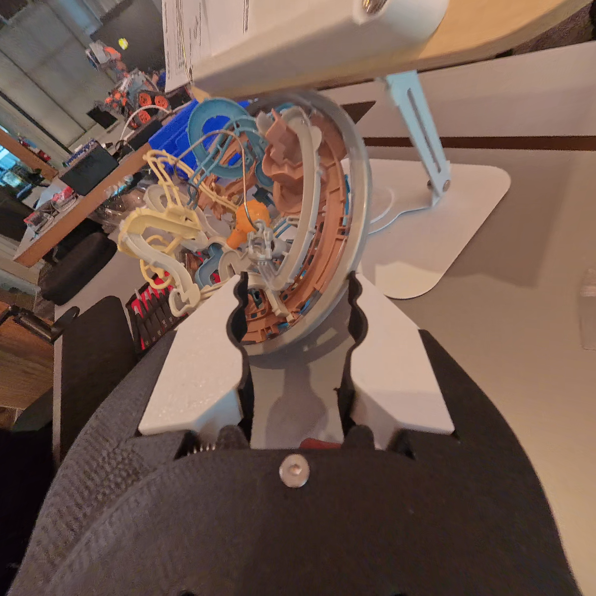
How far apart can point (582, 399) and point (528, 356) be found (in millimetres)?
29

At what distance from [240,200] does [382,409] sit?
200mm

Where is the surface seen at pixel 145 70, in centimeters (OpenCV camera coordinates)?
(-266.8, -397.9, 438.2)

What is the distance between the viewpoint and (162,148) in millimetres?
613

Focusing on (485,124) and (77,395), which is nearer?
(485,124)

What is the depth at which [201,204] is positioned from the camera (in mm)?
222

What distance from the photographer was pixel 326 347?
0.732ft

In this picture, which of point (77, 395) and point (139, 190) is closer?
point (77, 395)

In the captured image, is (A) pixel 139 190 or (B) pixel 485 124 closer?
(B) pixel 485 124

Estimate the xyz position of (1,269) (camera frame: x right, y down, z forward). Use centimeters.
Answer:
(-386.8, -37.0, 326.1)

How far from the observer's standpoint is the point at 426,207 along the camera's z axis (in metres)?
0.25

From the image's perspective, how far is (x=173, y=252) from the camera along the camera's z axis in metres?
0.19

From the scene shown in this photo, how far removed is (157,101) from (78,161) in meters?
0.36

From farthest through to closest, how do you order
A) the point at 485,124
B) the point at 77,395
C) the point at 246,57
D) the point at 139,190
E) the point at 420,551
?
the point at 139,190
the point at 77,395
the point at 485,124
the point at 246,57
the point at 420,551

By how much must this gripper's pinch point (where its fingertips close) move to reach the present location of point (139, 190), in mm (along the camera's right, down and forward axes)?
(-361, -228, 415)

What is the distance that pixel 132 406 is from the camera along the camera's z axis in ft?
0.21

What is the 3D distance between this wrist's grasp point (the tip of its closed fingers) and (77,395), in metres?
0.34

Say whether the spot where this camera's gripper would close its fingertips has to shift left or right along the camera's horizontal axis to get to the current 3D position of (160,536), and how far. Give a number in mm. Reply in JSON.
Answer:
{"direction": "left", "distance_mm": 23}

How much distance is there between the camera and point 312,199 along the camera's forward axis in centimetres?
14.2

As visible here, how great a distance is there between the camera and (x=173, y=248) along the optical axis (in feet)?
0.61

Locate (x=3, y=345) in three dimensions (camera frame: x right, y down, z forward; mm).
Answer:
(-686, 110, 583)

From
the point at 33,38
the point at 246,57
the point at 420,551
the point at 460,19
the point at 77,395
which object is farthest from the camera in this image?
the point at 33,38

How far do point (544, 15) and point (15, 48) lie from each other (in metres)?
7.70

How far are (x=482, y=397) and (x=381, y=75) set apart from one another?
0.14 m

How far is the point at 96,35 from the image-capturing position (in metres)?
4.48

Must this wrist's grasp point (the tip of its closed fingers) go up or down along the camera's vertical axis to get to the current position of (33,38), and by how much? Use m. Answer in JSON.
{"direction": "up", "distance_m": 4.466}

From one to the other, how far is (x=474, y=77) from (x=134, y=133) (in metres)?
0.77
